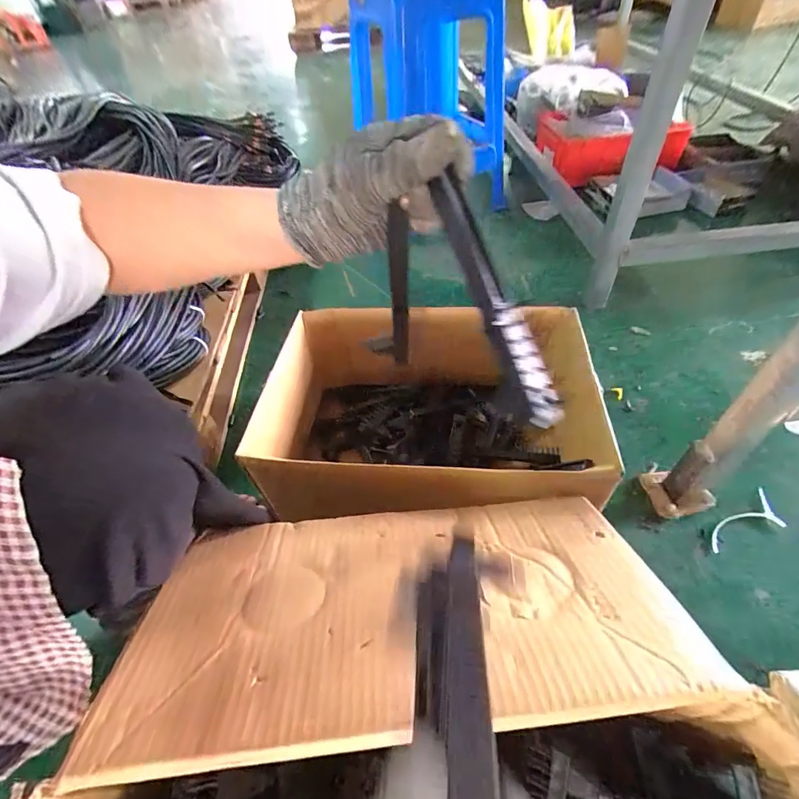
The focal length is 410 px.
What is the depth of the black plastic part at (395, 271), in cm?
33.1
